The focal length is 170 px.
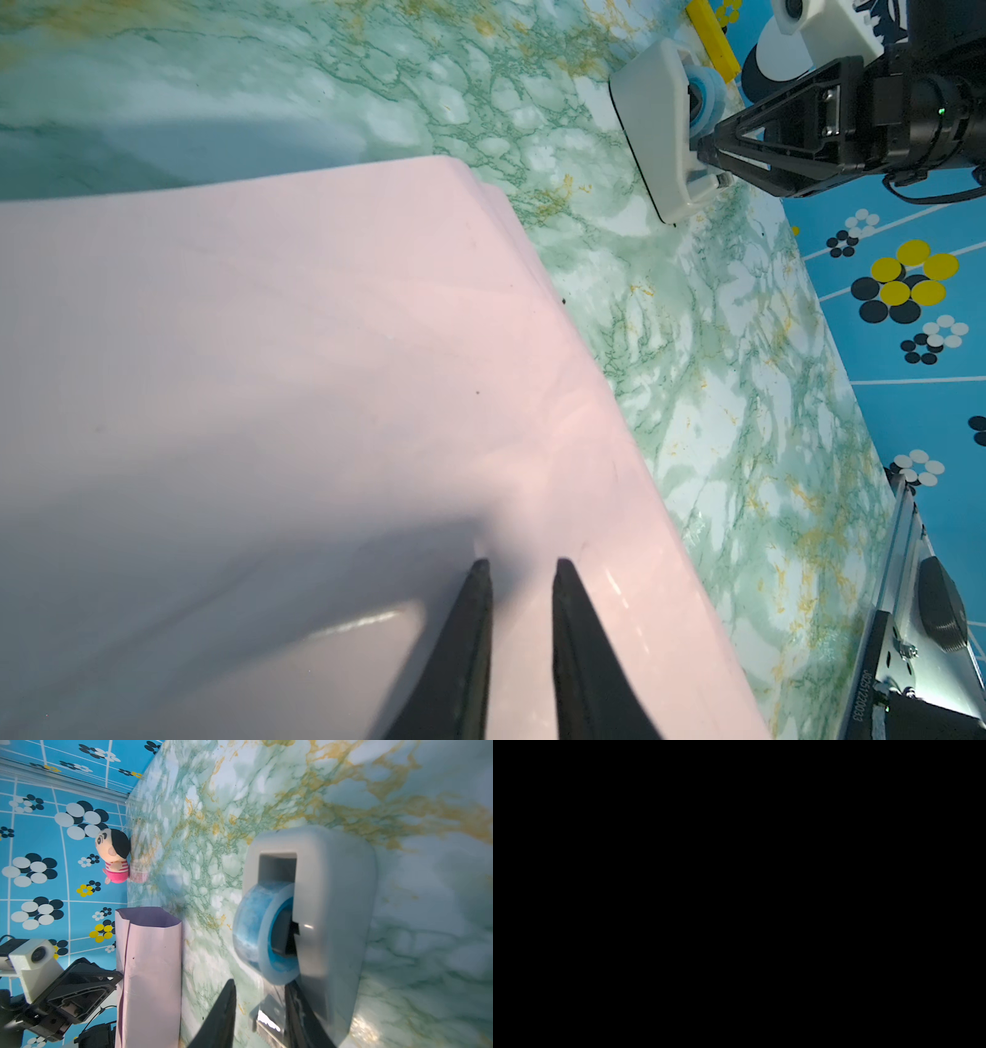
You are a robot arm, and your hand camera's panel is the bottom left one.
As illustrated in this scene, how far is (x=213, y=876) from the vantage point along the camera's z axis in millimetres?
205

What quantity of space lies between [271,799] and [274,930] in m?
0.108

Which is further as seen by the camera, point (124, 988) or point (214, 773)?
point (124, 988)

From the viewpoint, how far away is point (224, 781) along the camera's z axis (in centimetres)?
18.8

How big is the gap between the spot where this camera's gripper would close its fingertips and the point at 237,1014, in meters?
0.113

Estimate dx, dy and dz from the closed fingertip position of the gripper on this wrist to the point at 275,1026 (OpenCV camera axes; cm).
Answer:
(1.0, 1.9, -0.1)

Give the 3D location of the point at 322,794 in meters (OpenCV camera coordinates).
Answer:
(0.043, -0.058, 0.111)

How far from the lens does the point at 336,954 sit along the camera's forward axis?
76 millimetres

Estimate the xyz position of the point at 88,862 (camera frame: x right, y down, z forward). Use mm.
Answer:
(-649, -102, 663)

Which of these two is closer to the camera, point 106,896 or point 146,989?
point 146,989

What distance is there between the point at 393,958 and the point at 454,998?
24 mm

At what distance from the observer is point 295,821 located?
4.93 inches

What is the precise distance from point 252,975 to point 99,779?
805 millimetres

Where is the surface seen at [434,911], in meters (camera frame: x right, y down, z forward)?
(0.080, 0.009, 0.077)

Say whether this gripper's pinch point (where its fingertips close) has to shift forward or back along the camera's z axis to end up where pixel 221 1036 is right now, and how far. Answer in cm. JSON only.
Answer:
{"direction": "back", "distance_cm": 2.9}

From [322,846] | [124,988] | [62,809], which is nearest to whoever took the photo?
[322,846]

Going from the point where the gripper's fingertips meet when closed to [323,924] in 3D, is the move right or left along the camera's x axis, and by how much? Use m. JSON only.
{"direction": "right", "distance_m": 0.025}

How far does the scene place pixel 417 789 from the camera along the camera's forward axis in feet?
0.262

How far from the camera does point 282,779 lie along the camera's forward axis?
5.23 inches

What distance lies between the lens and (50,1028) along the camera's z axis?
252mm

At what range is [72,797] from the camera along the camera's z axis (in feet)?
2.012

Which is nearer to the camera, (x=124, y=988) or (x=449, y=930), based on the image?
(x=449, y=930)

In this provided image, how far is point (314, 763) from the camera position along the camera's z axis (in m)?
0.115

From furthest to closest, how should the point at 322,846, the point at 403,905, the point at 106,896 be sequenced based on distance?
the point at 106,896 > the point at 403,905 > the point at 322,846

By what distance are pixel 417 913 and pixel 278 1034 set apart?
0.295ft

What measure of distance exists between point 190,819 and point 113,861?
0.513 m
